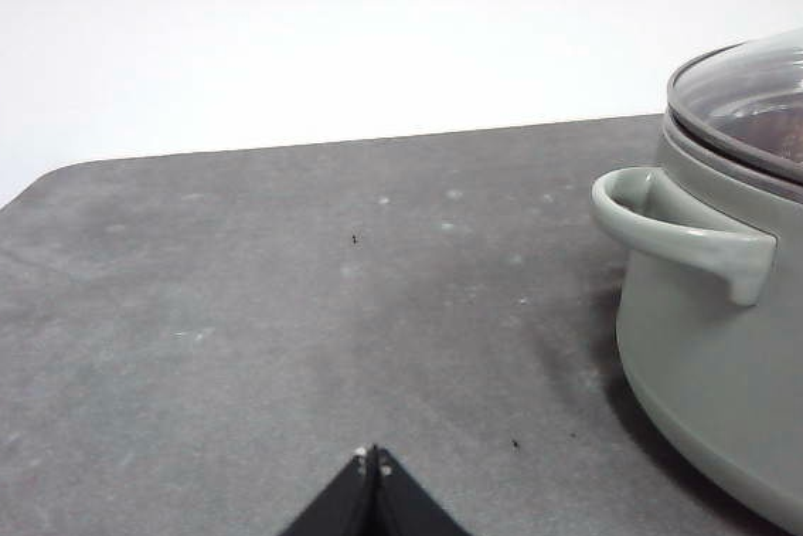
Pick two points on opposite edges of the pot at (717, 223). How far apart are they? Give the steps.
Real size: about 17.5 cm
Edges: (703, 57), (703, 471)
Size in the image = 471 - 57 = 414 px
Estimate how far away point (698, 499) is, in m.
0.267
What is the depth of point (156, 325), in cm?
41.4
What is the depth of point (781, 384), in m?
0.209
